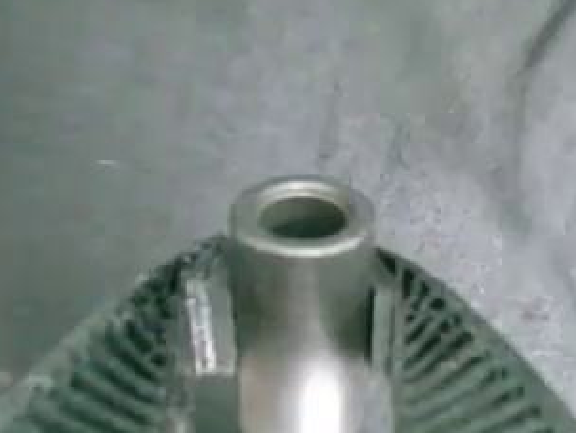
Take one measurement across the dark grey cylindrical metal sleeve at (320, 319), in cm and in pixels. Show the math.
True size ≈ 1.9 cm
Opposite edges: (235, 319), (370, 319)
Size in the image = 370 - 235 = 135 px
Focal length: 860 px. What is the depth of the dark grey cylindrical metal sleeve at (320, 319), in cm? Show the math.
Distance = focal length * true size / size in the image = 860 * 1.9 / 135 = 12.1 cm
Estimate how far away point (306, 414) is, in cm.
12.5
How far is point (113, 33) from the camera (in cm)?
21.8
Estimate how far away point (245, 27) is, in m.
0.214
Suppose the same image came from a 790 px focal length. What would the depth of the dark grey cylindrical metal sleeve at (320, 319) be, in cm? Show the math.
Distance = focal length * true size / size in the image = 790 * 1.9 / 135 = 11.1 cm
